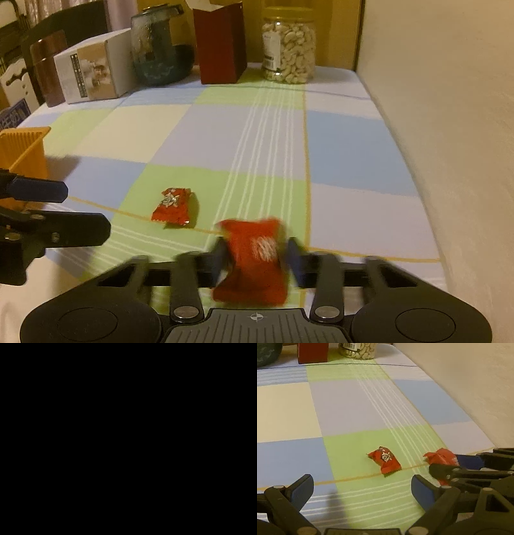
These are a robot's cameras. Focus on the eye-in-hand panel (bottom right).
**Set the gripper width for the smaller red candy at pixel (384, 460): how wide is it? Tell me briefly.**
Somewhere near 23mm.

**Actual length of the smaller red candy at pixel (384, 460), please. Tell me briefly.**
Estimated 36mm.

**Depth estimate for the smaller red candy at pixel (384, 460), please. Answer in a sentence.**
The camera is 222mm from the smaller red candy at pixel (384, 460).

